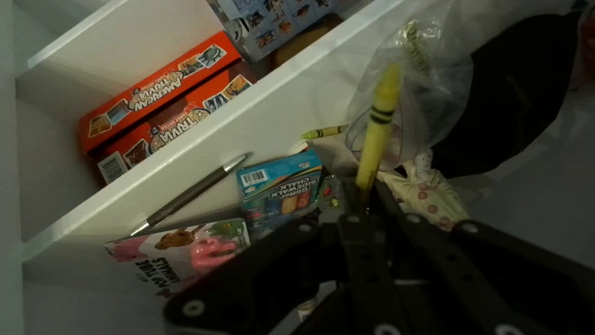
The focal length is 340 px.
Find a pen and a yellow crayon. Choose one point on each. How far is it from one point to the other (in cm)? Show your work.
Pen: at (190, 195), depth ≈ 32.7 cm
Yellow crayon: at (379, 121), depth ≈ 13.2 cm
Gap across the image ≈ 14.2 cm
Depth gap = 32.7 − 13.2 = 19.5 cm
Straight-line distance = √(gap across the image² + depth gap²) = √(14.2² + 19.5²) = 24.1 cm
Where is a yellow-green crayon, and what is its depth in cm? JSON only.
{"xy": [323, 132], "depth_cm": 36.0}
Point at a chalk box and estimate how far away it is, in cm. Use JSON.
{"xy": [281, 186], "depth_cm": 35.2}
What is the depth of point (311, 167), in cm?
35.1
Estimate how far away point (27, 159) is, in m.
0.40
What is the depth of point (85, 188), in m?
0.47
